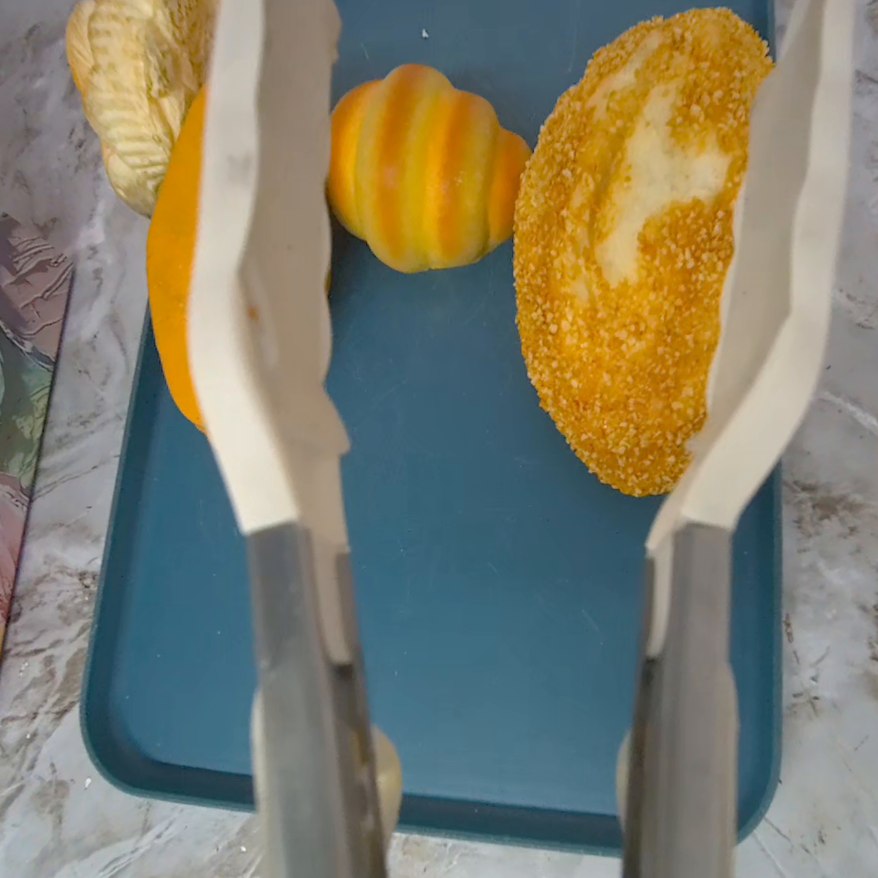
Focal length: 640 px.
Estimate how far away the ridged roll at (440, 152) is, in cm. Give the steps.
Real size ~ 6.8 cm
Edge pixels: (358, 235), (490, 103)
Apparent size = sqrt((490 - 358)**2 + (235 - 103)**2) = 187 px
Depth = focal length * real size / apparent size = 640 * 6.8 / 187 = 23.3 cm
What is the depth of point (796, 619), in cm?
22.8
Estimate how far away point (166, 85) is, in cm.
23.4
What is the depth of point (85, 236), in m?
0.32
